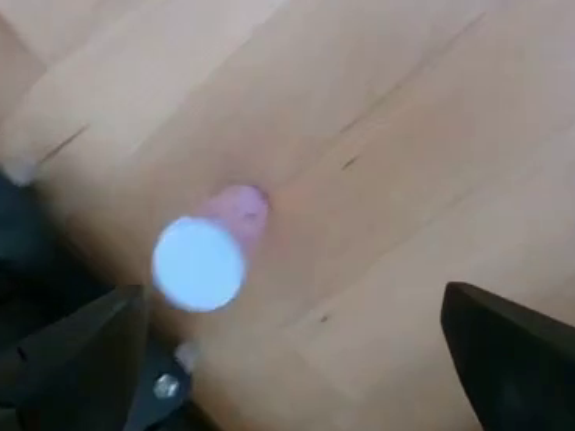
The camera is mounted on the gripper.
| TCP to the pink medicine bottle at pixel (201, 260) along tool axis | 1.3 in. |
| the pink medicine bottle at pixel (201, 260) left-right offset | Left 0.9 in. |
